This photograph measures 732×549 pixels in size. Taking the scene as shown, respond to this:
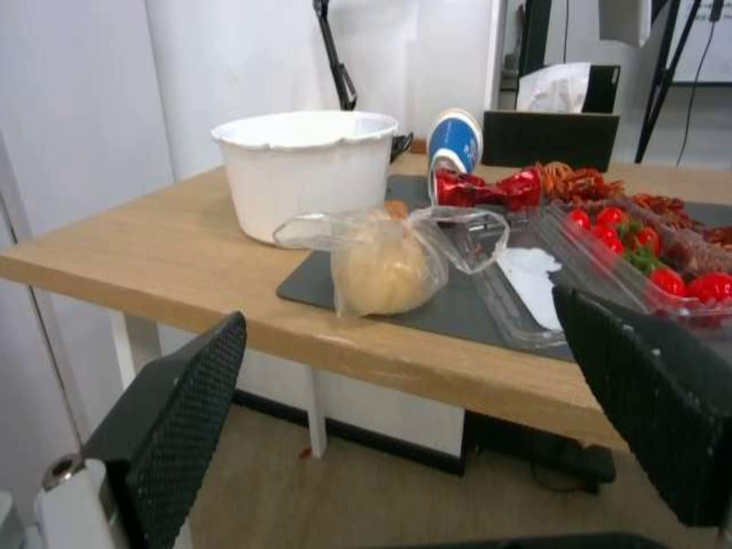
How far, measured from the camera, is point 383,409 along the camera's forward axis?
1.214 m

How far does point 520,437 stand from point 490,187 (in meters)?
0.957

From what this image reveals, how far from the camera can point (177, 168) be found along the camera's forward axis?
1.183 metres

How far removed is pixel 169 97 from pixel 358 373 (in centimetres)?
110.7

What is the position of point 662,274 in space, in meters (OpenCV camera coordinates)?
(0.239, -0.002, 0.299)

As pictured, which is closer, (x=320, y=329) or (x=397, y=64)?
(x=320, y=329)

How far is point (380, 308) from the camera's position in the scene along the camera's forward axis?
0.973 feet

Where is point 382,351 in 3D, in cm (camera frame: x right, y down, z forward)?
(1.2, 4.1, 27.8)

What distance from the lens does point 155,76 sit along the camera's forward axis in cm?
103.9

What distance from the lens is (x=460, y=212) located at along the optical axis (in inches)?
13.22

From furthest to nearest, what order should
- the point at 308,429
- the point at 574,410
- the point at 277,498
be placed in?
1. the point at 308,429
2. the point at 277,498
3. the point at 574,410

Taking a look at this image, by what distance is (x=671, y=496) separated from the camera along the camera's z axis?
0.077 m

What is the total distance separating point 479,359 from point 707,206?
1.638 ft

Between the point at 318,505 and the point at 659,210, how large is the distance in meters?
1.000

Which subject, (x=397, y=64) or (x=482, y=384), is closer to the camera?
(x=482, y=384)

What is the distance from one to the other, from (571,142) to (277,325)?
626mm

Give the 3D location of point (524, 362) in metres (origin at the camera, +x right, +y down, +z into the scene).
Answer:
(0.112, 0.045, 0.264)

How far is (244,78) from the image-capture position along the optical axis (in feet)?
3.304

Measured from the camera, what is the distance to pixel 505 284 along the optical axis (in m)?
0.344

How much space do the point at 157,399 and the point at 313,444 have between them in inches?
47.64

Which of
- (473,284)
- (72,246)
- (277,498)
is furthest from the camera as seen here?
(277,498)

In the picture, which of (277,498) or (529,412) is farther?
(277,498)

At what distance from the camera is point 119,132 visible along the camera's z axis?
963 mm
